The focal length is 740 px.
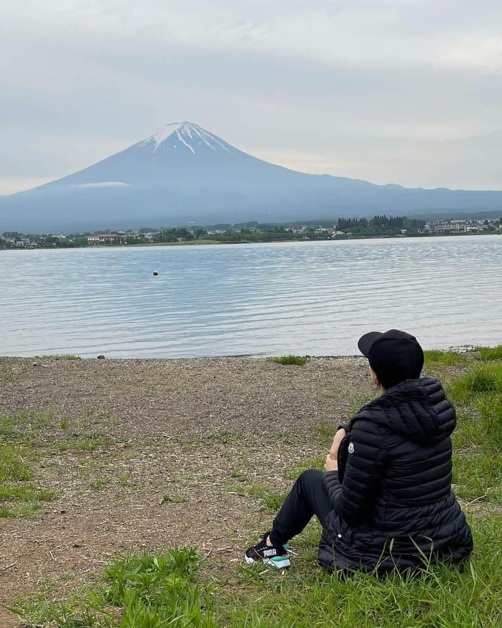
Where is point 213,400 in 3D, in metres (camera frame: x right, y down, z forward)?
(-0.56, 1.30, 11.05)

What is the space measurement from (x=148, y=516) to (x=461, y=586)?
2737 millimetres

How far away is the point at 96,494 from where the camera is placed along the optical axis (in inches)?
252

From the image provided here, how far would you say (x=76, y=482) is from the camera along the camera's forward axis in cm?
679

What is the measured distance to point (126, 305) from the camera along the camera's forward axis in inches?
1460

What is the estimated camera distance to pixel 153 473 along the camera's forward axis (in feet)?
23.4

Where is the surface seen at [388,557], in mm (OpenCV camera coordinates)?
(707, 1250, 3786)

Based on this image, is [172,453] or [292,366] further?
[292,366]

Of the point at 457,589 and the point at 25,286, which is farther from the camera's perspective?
the point at 25,286

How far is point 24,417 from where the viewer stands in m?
9.76

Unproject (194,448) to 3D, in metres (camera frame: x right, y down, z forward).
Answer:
(-0.64, 1.51, 8.25)

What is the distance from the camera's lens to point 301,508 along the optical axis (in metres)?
4.47

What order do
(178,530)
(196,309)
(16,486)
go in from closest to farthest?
1. (178,530)
2. (16,486)
3. (196,309)

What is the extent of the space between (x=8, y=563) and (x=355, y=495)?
234cm

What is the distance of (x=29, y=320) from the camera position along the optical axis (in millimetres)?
31268

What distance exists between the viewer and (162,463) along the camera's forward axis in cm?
754

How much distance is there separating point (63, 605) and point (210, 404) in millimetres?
7142

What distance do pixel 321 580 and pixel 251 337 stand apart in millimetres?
20824

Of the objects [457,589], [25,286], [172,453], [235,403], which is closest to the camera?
[457,589]

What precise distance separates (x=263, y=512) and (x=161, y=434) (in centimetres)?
335

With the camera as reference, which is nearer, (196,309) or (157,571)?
(157,571)

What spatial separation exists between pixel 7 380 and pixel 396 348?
1070 cm

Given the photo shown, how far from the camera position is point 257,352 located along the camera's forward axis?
21.5m
